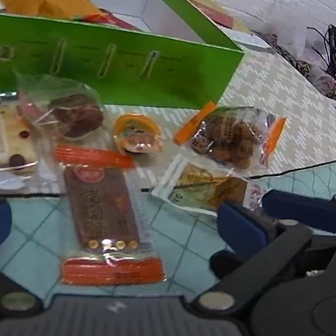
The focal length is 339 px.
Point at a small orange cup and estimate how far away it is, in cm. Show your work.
Pixel: (138, 131)
Opposite edges: (113, 134), (161, 134)
Size in the image = 161 − 113 = 48 px
True size ≈ 3.7 cm
Distance from the camera = focal length × true size ÷ size in the image = 339 × 3.7 ÷ 48 = 26.1 cm
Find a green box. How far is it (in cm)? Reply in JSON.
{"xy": [63, 51], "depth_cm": 23.3}
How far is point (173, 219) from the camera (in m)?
0.208
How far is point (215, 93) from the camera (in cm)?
31.5
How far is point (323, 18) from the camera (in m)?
1.146
